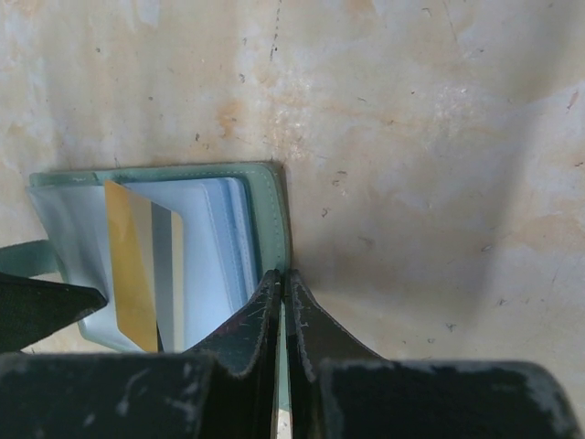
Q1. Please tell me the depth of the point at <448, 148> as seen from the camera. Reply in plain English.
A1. The distance from the camera to the point at <448, 148> is 11.1 centimeters.

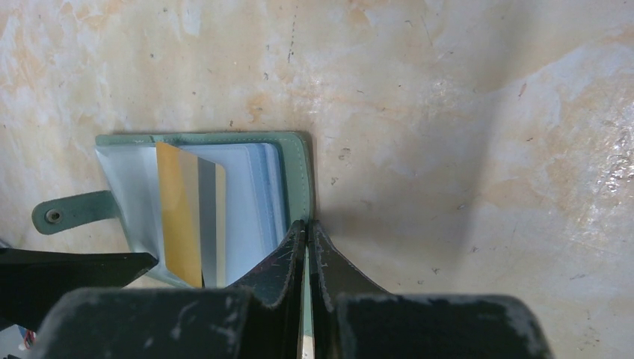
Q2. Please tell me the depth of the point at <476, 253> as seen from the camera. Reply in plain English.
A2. The distance from the camera to the point at <476, 253> is 11.9 centimeters.

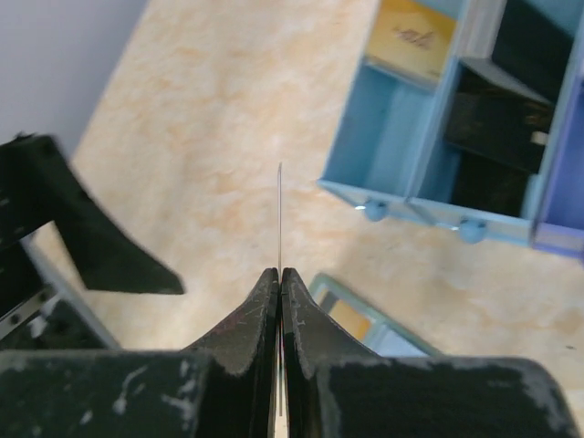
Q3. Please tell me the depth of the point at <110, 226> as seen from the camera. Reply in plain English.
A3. The distance from the camera to the point at <110, 226> is 22.8 centimeters.

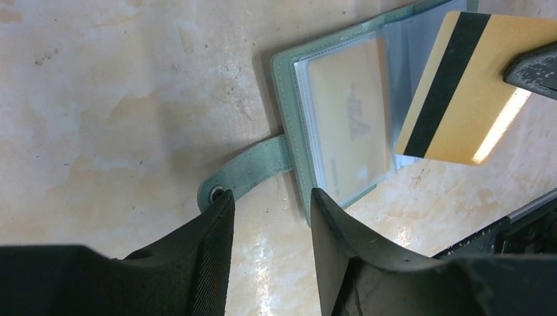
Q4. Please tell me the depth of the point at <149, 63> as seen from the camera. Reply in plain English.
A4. The distance from the camera to the point at <149, 63> is 12.6 centimeters.

